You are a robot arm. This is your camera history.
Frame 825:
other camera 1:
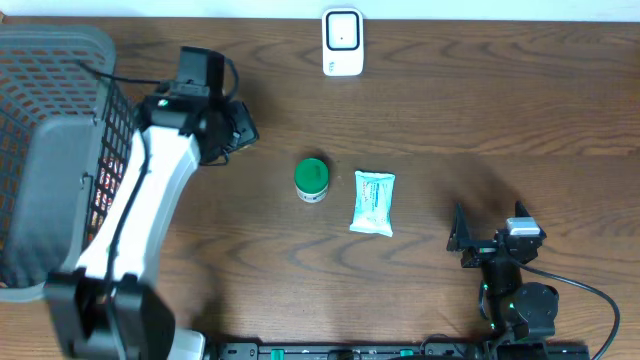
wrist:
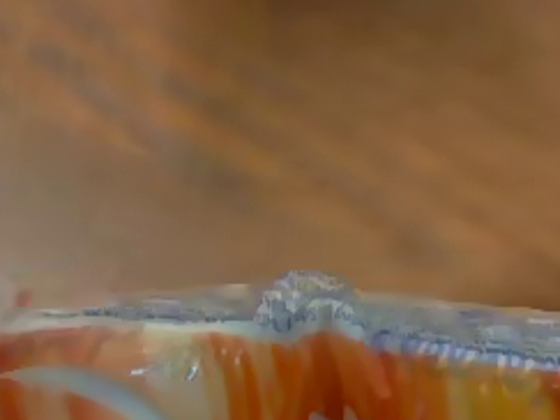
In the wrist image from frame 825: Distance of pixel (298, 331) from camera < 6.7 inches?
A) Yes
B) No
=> A)
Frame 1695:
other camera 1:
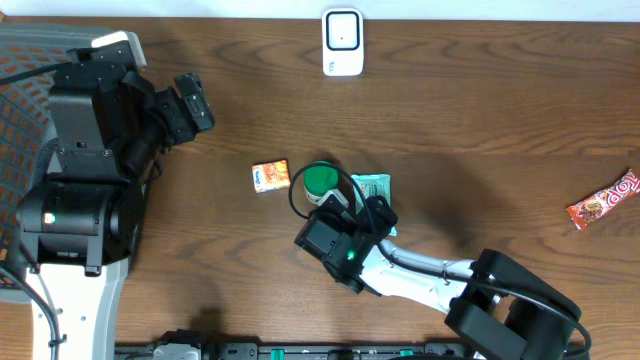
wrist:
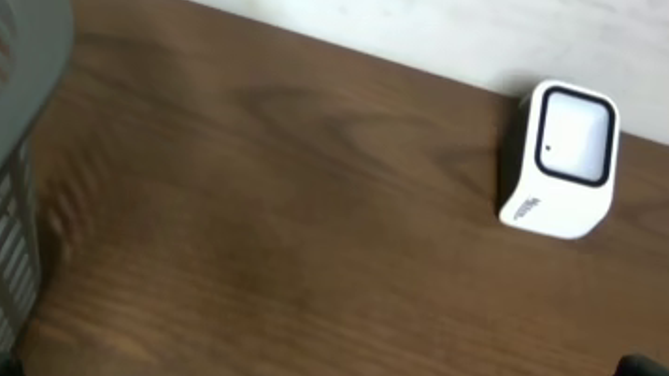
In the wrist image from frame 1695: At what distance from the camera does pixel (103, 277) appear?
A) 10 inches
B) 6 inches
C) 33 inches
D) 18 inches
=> D)
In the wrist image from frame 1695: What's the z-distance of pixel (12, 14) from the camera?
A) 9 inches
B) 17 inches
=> A)
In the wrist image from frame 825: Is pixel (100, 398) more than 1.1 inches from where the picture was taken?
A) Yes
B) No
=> A)
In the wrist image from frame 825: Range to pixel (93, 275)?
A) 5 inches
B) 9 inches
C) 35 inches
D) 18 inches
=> B)
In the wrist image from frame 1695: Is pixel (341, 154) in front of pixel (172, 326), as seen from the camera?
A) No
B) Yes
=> A)
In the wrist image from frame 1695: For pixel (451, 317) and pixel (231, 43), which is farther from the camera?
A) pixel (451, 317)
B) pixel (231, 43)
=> B)
